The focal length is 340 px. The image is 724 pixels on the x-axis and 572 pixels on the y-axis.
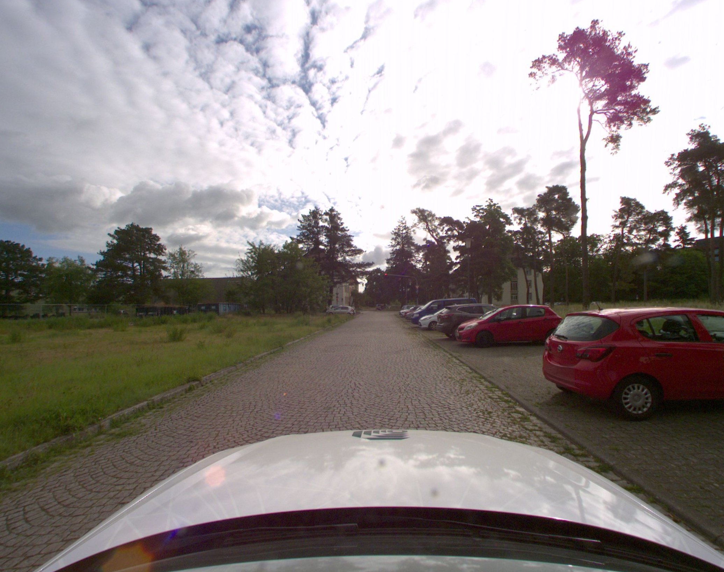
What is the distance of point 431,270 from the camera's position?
66786 millimetres

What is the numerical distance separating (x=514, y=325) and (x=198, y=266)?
238 feet

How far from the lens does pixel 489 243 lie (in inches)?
2151

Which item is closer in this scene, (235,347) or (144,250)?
(235,347)

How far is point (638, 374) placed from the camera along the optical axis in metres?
4.53

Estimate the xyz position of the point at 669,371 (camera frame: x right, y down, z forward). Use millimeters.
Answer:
(4102, 1119, 4303)

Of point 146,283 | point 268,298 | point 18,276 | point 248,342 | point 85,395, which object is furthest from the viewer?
point 18,276

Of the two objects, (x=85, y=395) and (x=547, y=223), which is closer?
(x=85, y=395)

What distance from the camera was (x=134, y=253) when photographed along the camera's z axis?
228 feet

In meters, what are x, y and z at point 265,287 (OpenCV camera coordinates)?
(-13.29, 0.23, 47.62)

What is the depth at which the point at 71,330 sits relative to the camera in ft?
72.2

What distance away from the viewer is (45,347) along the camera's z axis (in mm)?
14325

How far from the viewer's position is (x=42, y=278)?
238 feet

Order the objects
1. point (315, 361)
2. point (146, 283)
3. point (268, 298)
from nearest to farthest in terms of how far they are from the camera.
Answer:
point (315, 361) → point (268, 298) → point (146, 283)

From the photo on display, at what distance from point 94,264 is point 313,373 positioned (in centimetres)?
7504

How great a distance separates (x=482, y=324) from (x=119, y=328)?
71.8 ft

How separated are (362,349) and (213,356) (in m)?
4.83

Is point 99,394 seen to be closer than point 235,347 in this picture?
Yes

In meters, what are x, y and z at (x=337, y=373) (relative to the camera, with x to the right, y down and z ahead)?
(-0.55, 1.97, 7.67)

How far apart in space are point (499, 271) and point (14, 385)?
60.7 meters

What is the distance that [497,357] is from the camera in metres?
9.65

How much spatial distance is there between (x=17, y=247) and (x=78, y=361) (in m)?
94.3

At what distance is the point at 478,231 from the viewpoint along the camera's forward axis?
155 ft
